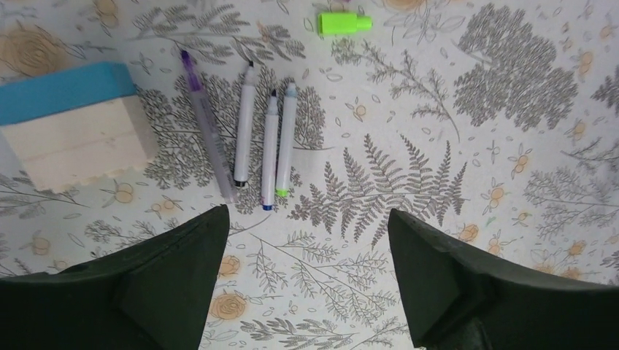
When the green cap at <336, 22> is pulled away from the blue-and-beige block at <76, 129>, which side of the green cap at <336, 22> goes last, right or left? left
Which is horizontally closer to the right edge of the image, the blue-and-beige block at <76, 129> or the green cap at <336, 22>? the green cap
